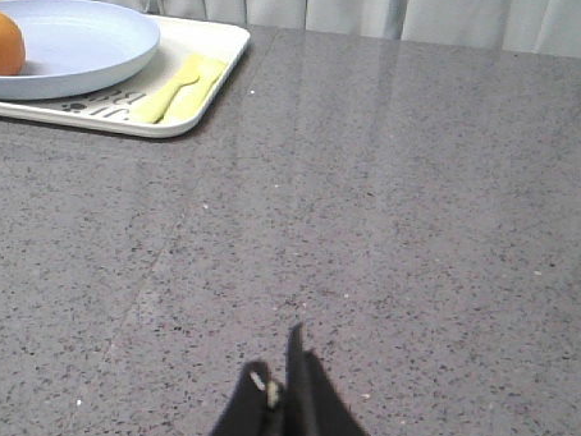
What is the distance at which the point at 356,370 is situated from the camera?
31.2cm

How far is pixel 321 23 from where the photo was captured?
29.59 inches

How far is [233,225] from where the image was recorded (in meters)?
0.407

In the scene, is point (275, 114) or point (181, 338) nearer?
point (181, 338)

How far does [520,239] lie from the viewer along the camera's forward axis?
1.373 ft

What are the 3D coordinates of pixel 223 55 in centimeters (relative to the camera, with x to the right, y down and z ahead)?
(-6.9, -16.7, 65.4)

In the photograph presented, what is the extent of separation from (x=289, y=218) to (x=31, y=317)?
0.566ft

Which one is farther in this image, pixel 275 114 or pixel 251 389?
pixel 275 114

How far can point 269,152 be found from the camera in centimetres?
49.5

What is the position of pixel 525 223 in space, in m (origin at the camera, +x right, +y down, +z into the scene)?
(0.159, 0.004, 0.435)

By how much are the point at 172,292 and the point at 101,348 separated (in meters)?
0.053

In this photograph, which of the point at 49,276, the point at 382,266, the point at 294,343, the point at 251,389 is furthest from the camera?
the point at 382,266

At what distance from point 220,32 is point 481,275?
0.436 m

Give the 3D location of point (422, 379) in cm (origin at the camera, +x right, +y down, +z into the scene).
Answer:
(6.5, 7.9, 31.0)

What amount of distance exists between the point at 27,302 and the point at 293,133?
266 mm

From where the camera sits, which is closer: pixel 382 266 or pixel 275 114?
pixel 382 266

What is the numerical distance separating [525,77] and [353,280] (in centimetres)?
40.7

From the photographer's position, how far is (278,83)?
61.4 centimetres

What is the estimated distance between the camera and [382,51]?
708mm

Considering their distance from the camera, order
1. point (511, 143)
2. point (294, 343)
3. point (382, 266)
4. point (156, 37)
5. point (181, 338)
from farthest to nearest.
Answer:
point (156, 37), point (511, 143), point (382, 266), point (181, 338), point (294, 343)

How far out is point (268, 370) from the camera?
106 millimetres

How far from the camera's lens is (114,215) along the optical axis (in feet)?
1.330
